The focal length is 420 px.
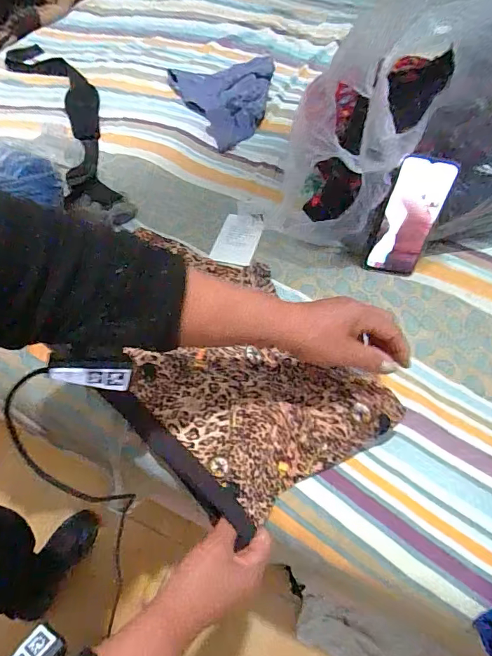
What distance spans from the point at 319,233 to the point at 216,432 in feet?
1.000

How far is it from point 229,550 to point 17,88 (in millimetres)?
1070

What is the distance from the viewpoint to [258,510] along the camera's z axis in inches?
17.30

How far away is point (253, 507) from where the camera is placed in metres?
0.439

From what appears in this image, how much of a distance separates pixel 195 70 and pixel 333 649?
1.471m

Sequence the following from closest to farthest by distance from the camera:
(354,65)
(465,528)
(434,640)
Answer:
(465,528), (354,65), (434,640)

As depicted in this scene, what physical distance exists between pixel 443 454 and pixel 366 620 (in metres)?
0.831

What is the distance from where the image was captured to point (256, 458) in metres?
0.458

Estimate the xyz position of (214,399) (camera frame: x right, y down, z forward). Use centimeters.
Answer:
(-3.7, 8.4, 49.0)

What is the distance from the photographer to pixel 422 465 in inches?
18.44

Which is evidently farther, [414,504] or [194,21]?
[194,21]

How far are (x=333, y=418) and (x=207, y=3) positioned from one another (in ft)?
4.113

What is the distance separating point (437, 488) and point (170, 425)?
30.3cm

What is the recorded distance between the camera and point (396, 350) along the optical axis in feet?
1.380

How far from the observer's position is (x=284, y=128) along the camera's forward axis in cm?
82.9

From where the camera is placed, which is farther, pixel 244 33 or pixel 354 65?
pixel 244 33

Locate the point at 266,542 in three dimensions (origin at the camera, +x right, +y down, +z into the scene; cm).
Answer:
(2.1, 21.7, 42.5)

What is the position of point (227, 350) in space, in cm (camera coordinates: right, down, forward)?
(-2.3, 2.9, 52.8)

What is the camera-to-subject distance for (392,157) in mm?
483

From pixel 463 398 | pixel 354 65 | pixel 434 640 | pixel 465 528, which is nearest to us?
pixel 465 528

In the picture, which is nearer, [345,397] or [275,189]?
[345,397]

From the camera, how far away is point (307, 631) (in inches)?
42.45

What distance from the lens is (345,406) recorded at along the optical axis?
18.12 inches
